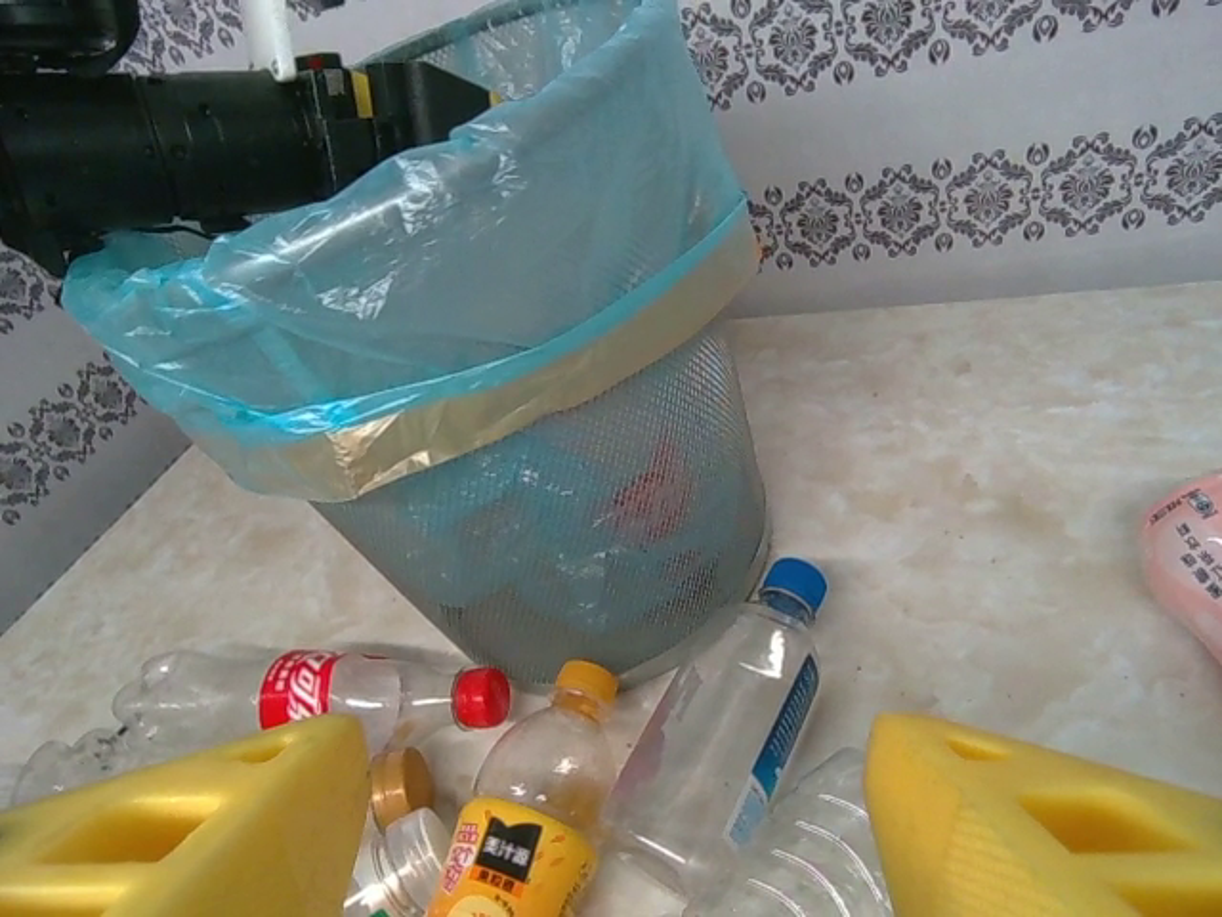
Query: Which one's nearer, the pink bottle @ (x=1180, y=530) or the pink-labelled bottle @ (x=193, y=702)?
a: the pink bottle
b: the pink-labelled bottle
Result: a
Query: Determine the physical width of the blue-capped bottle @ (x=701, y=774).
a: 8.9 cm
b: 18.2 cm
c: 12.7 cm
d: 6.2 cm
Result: d
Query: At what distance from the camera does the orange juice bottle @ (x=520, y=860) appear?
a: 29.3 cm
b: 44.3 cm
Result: a
